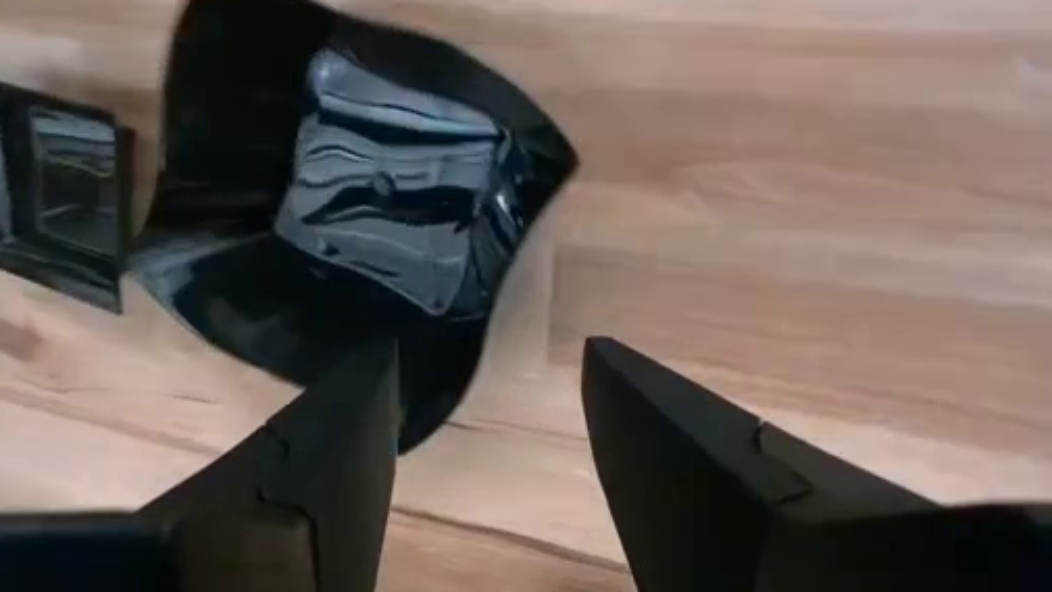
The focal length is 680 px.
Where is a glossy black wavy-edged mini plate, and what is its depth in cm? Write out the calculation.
Position in the image: (365, 163)
Opposite edges: (165, 119), (500, 283)
Size in the image = sqrt((500 - 165)^2 + (283 - 119)^2) = 373 px
True size ≈ 8.2 cm
Distance = focal length * true size / size in the image = 680 * 8.2 / 373 = 14.9 cm
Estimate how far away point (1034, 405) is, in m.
0.134
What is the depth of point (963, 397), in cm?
13.8
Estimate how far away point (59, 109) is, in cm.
19.5
